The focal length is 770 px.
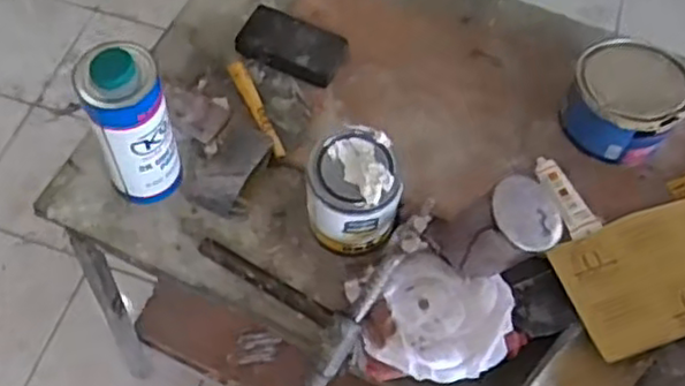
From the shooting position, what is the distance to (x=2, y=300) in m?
1.548

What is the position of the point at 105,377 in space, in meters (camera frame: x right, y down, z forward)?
(-0.453, 0.352, 1.462)

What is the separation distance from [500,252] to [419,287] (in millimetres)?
92

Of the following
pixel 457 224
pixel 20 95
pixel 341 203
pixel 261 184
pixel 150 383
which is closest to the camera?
pixel 341 203

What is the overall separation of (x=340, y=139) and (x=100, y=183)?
0.326 m

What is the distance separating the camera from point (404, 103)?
1.023 meters

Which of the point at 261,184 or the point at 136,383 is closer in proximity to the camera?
the point at 261,184

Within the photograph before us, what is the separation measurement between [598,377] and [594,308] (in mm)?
73

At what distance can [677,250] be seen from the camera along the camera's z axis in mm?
900

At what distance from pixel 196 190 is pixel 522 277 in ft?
1.291

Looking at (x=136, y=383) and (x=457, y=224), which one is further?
(x=136, y=383)

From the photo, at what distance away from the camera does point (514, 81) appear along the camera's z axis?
3.371 feet

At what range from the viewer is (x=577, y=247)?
89.4 centimetres

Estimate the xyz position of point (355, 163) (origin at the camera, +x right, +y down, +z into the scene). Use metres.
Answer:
(0.013, -0.031, 0.803)

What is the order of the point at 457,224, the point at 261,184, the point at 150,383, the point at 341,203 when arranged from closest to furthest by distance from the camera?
the point at 341,203
the point at 457,224
the point at 261,184
the point at 150,383

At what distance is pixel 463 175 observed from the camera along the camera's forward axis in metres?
0.943

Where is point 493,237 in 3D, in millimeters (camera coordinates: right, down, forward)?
(151, 45, 795)

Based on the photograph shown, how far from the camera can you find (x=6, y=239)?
1.630 m

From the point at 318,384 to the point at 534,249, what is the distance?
0.254 m

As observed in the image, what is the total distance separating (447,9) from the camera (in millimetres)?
1170

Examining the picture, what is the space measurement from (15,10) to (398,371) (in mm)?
1749

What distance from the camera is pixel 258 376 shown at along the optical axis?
4.362 feet

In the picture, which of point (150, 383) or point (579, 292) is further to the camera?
point (150, 383)
